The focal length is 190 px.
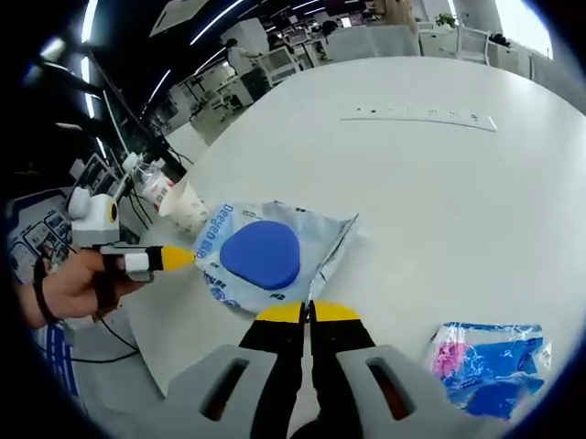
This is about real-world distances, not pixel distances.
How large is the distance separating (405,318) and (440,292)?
37 mm

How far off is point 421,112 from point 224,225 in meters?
0.37

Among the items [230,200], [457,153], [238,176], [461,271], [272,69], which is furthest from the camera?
[272,69]

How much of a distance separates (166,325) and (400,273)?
324 mm

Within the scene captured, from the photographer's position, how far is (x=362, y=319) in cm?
13.7

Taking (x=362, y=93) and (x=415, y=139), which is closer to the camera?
(x=415, y=139)

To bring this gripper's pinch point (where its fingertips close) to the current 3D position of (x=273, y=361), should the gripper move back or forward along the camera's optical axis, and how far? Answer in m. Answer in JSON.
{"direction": "back", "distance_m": 0.077}

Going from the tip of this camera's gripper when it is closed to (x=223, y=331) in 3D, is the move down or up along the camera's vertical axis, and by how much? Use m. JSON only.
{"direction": "down", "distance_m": 0.075}

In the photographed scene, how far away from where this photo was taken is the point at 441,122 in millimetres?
226

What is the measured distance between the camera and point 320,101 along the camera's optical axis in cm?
42.2

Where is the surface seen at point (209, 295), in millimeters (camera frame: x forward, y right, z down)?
(211, -118, 104)

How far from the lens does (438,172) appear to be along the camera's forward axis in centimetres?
18.4

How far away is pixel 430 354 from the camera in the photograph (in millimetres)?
94

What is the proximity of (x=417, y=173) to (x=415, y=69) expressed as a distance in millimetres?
482

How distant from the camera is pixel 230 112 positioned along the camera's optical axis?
3.84m

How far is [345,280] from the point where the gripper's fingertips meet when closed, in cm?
4.6

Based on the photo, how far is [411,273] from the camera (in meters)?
0.14

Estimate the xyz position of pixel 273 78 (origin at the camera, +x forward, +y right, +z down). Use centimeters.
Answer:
(236.7, -43.1, -205.2)

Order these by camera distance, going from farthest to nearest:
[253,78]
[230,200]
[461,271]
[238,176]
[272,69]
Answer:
[253,78]
[272,69]
[238,176]
[230,200]
[461,271]

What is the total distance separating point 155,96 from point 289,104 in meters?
5.16

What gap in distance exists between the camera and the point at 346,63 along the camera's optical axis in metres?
0.63

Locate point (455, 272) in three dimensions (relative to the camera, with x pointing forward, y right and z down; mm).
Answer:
(122, 132, 49)

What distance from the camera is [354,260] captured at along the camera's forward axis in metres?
0.17

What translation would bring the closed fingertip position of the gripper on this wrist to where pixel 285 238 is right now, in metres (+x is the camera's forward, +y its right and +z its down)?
(0.054, -0.027, -0.033)

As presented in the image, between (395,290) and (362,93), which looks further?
(362,93)

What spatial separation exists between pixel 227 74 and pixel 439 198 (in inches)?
199.33

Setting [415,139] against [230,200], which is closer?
[415,139]
